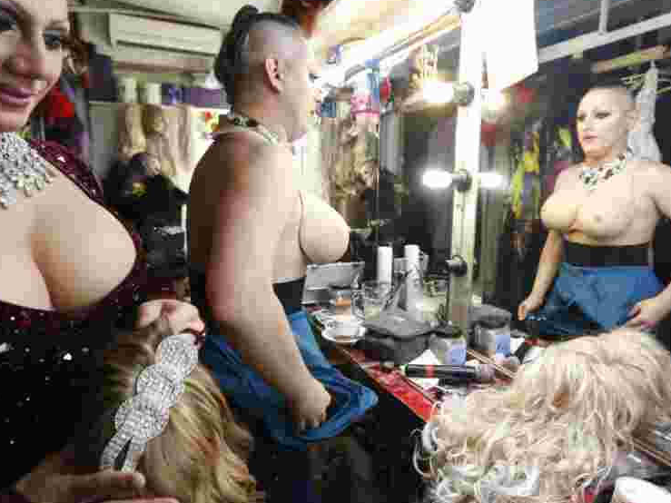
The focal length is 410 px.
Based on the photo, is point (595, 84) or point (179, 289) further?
point (179, 289)

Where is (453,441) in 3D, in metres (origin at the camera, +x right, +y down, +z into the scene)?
(0.29, 0.47, 1.00)

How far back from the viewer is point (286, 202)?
1039 mm

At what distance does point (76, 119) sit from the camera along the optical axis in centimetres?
278

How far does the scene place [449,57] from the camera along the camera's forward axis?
158 centimetres

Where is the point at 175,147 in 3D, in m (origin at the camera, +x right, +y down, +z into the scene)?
(-1.33, -0.88, 3.60)

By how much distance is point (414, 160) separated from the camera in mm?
1791

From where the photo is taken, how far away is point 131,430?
1.86ft

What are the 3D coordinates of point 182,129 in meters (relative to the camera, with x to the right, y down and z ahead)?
(-1.28, -1.03, 3.59)

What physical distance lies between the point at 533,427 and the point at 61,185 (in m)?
1.07

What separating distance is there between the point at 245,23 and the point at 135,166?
8.23ft

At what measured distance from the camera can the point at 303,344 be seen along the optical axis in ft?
4.03

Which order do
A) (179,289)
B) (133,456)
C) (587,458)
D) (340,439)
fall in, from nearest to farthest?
(133,456), (587,458), (340,439), (179,289)

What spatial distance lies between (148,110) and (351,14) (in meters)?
2.14

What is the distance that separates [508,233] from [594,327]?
391 mm

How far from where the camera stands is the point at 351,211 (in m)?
2.24

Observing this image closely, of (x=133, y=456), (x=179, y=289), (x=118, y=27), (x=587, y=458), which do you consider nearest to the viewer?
(x=133, y=456)

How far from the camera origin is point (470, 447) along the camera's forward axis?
96cm

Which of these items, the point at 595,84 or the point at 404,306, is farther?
the point at 404,306

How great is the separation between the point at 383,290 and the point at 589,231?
3.32 feet

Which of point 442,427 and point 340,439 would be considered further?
point 340,439

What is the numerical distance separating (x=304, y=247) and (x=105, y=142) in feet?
10.0

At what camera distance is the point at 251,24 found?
3.80 feet
